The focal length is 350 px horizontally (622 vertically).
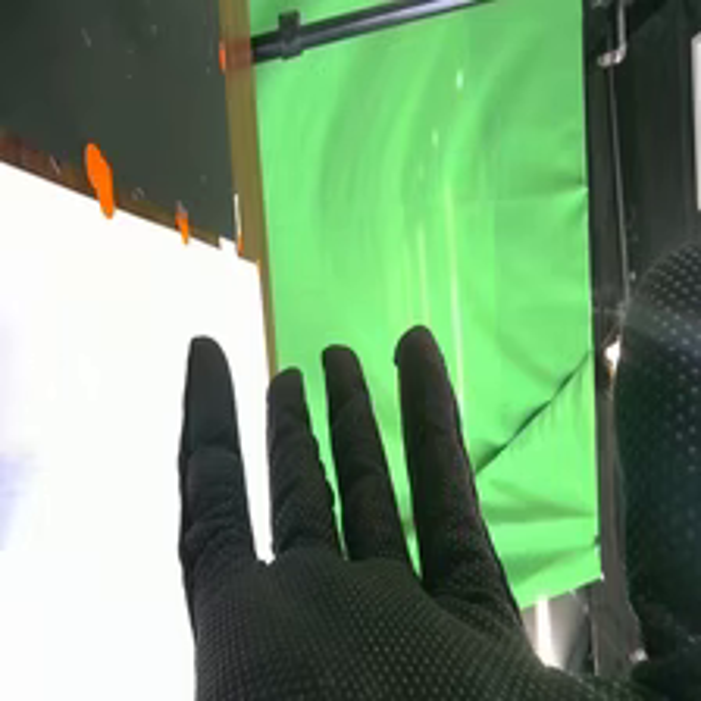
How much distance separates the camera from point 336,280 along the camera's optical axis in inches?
53.35

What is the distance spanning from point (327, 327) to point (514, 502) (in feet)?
2.811

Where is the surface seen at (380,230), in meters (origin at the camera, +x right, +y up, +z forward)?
(0.100, 0.257, 1.365)

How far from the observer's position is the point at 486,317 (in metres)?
1.417

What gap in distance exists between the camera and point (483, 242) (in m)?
1.425

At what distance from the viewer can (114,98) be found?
199 millimetres

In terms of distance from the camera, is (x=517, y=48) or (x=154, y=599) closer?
(x=154, y=599)

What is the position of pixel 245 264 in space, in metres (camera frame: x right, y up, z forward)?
(-0.126, 0.055, 0.409)

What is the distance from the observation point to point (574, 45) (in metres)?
1.374

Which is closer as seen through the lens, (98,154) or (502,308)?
(98,154)

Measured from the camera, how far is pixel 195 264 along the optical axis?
283mm

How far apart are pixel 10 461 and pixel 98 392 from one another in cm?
4.4

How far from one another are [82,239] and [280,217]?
1202 millimetres

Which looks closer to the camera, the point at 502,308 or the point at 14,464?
the point at 14,464

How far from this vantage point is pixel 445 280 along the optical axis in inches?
55.77

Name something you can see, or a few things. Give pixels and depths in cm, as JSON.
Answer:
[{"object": "white sheet", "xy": [111, 392], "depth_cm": 17.9}]

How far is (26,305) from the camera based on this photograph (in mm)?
138

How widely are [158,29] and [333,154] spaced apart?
112.2cm
